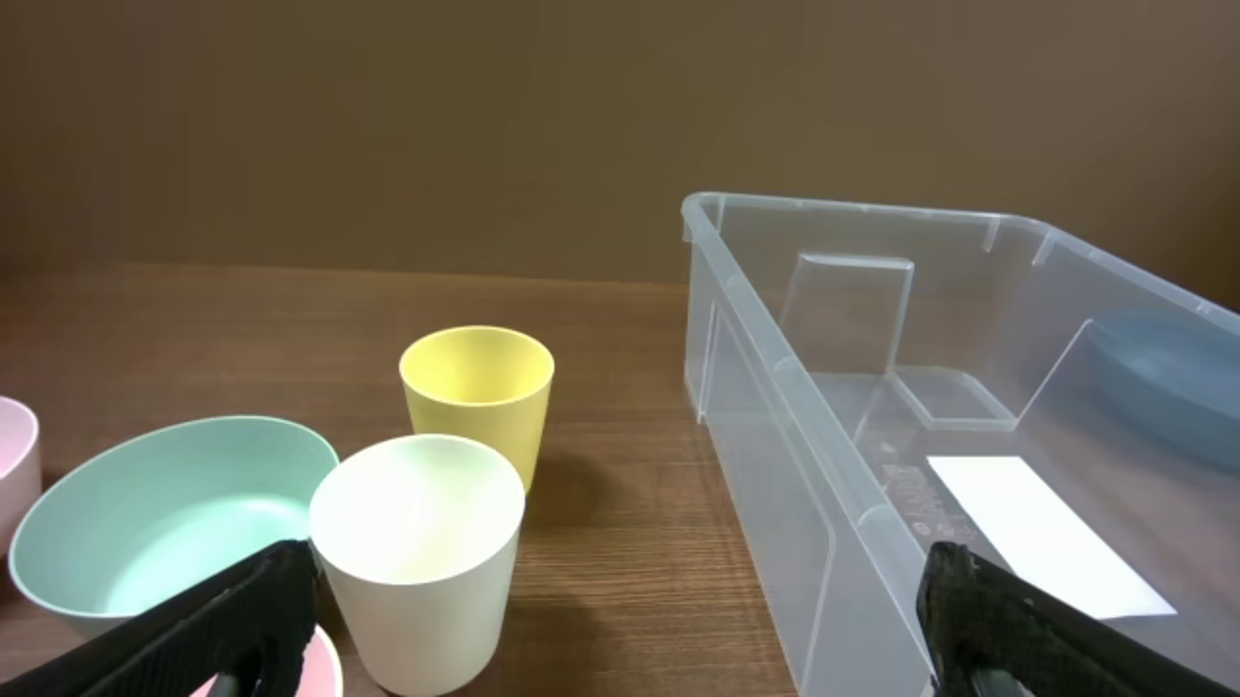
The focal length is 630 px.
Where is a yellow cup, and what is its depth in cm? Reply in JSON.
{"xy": [475, 368], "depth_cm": 35.5}
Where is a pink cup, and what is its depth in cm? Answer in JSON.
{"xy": [20, 424], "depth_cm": 30.6}
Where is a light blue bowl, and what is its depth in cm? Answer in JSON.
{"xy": [196, 492], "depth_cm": 31.8}
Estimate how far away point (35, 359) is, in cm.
43.1
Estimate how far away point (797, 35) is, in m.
0.526
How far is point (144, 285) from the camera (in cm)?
53.7
